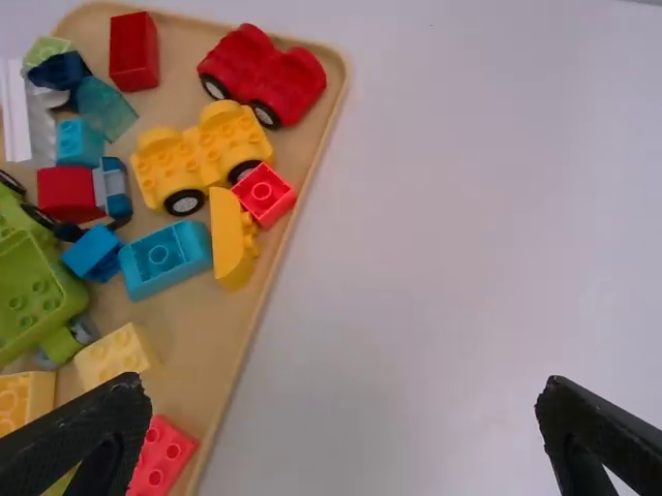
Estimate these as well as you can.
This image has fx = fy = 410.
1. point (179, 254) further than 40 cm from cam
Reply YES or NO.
NO
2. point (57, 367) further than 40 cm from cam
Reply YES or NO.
NO
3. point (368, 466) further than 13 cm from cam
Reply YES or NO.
YES
